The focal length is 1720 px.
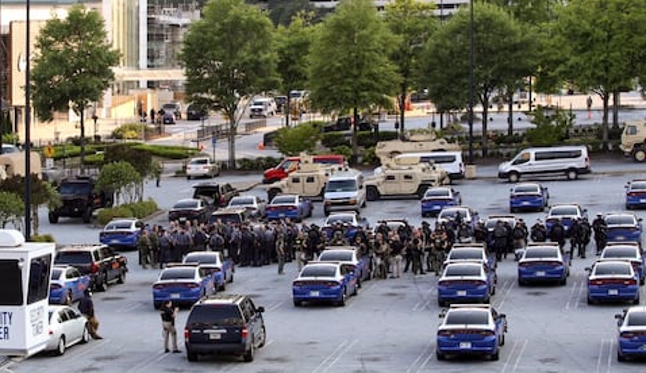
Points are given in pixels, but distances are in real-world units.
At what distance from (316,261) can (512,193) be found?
2006 centimetres

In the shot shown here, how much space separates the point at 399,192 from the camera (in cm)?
7401

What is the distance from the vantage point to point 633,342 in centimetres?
3685

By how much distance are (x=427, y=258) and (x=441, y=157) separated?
88.2 feet

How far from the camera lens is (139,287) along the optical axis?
5155 cm

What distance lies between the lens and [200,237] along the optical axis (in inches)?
2208

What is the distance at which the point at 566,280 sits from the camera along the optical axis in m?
49.7

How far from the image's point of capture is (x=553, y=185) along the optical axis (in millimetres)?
76940

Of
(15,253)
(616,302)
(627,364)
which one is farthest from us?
(616,302)

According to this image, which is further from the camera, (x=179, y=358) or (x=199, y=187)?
(x=199, y=187)

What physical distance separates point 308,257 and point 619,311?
13041 mm

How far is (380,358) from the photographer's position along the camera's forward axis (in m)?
38.7

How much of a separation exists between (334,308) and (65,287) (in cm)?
728

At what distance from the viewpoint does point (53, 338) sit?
38915 millimetres

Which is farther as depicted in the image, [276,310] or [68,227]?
[68,227]

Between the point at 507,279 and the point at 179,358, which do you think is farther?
the point at 507,279

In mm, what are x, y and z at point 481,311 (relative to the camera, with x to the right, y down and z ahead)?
(3529, 2778, 38298)

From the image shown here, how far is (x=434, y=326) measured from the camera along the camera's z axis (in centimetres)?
4279

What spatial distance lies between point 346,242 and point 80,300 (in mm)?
12341

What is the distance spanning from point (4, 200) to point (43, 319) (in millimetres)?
30294

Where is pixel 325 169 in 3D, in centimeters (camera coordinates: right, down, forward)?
(9, -75, 7632)

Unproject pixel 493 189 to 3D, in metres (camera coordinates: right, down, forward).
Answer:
(7.64, 0.15, 77.02)

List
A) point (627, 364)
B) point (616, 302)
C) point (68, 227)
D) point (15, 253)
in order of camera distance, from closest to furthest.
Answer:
point (15, 253) < point (627, 364) < point (616, 302) < point (68, 227)
